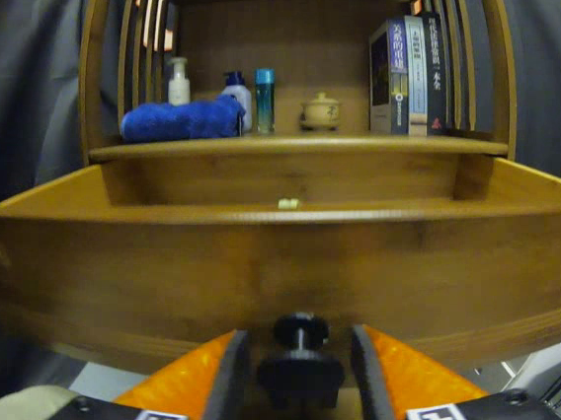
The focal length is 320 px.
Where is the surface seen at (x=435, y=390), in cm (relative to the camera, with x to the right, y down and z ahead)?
(4.7, 6.6, 7.7)

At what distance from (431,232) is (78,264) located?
164mm

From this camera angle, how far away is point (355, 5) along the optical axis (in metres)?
0.544

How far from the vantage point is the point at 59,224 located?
0.424 feet

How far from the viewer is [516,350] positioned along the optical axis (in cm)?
14.5

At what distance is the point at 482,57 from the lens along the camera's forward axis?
0.744m

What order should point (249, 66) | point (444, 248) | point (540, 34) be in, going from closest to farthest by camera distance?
point (444, 248)
point (249, 66)
point (540, 34)

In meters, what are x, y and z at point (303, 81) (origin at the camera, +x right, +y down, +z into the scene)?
(0.044, -0.301, 0.610)

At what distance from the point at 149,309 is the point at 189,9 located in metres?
0.709

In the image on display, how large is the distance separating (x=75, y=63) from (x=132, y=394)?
3.997 ft

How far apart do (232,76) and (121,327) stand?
0.535 m

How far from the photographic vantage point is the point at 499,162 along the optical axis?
12.01 inches

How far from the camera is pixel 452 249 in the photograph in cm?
12.2

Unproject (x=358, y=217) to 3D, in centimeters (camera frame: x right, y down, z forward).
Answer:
(2.9, 0.3, 11.9)

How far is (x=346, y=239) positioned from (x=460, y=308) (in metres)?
0.076

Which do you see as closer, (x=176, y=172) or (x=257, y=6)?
(x=176, y=172)

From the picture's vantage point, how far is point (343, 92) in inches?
24.21

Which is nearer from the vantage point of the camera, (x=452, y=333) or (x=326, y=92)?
(x=452, y=333)

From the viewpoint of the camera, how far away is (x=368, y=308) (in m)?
0.134

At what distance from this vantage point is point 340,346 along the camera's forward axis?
0.469 ft

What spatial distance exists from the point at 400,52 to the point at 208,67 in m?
0.386

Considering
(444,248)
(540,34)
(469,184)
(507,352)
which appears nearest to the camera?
(444,248)
